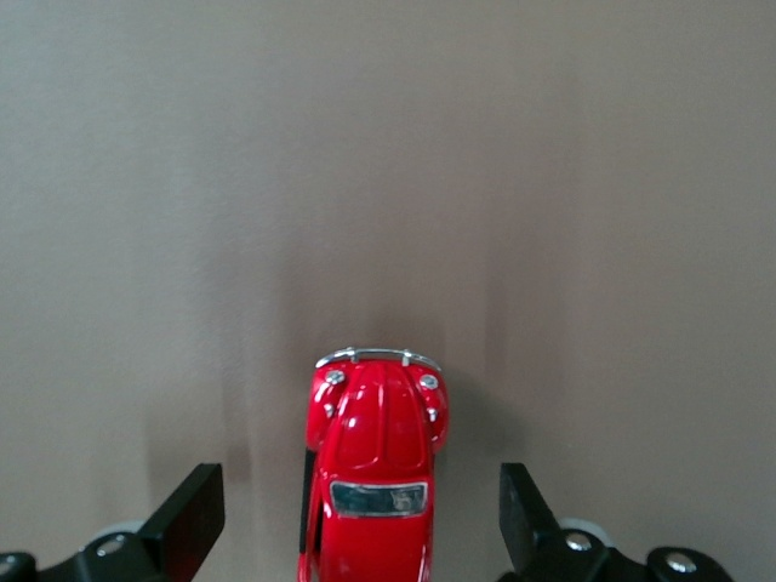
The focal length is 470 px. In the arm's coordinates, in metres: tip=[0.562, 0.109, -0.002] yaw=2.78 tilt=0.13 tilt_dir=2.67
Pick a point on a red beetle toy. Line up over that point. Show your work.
Red beetle toy: pixel (370, 479)
Where the gripper would land: (362, 473)
Offset right in the image ≈ 0.000 m
Offset up in the image ≈ 0.016 m
Image right, in the arm's axes = (cos(yaw), sin(yaw)) = (cos(2.78), sin(2.78)) = (-0.935, 0.354)
Image up, in the arm's axes = (-sin(yaw), cos(yaw)) = (-0.354, -0.935)
Move = offset right × image right + offset up × image up = 0.000 × (-0.935, 0.354) + 0.016 × (-0.354, -0.935) = (-0.006, -0.015) m
Target = tip + move = (0.562, 0.109) + (-0.006, -0.015) = (0.556, 0.094) m
Length of the move = √((-0.006)² + (-0.015)²) = 0.016 m
Lined up already (within 0.02 m)? 0.016 < 0.02, so yes
